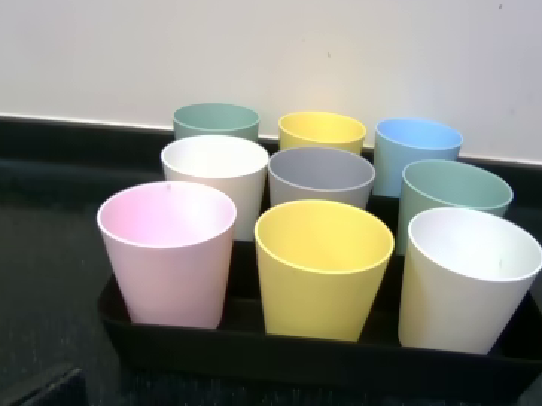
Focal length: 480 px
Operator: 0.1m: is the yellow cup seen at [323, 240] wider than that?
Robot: No.
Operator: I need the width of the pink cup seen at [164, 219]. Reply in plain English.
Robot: Measured across, the pink cup seen at [164, 219] comes to 0.065m.
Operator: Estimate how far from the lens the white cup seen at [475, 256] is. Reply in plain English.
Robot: Along the camera's viewing axis, the white cup seen at [475, 256] is 0.297m out.
